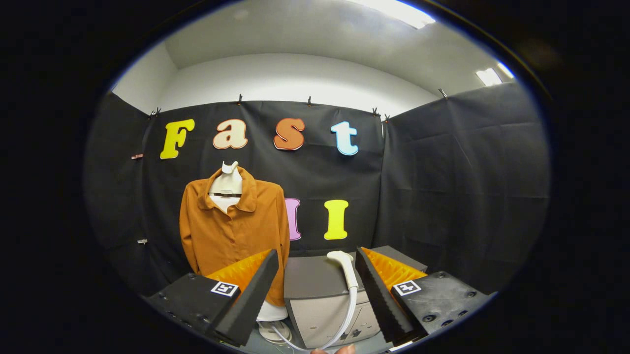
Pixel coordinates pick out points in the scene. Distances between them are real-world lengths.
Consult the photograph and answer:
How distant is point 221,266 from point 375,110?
166.8cm

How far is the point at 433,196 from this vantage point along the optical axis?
0.806 metres

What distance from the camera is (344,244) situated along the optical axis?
3.645 ft

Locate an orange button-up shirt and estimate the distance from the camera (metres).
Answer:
(234, 228), 0.506 metres

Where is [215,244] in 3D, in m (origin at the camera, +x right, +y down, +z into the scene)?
(-0.388, 0.264, 0.475)

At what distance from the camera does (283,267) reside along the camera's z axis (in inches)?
21.80

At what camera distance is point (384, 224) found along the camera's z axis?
44.95 inches

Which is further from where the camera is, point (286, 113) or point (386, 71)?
point (386, 71)

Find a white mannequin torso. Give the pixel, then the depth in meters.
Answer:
(226,184), 0.532 meters

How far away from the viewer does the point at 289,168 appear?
1015 mm

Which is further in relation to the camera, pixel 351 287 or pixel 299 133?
pixel 299 133

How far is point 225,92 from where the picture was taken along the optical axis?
925mm

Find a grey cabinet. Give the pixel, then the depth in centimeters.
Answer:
[315, 280], 48.1 centimeters

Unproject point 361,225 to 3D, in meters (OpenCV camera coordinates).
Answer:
(0.317, 0.363, 1.153)

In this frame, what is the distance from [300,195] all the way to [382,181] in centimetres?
63.8

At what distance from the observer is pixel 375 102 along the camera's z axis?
4.302 ft

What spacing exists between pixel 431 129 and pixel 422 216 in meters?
0.664

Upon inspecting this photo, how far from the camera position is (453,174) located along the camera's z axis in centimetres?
68.1

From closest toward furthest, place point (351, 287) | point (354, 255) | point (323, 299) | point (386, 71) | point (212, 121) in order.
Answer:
point (323, 299)
point (351, 287)
point (354, 255)
point (212, 121)
point (386, 71)

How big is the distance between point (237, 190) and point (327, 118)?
893 mm
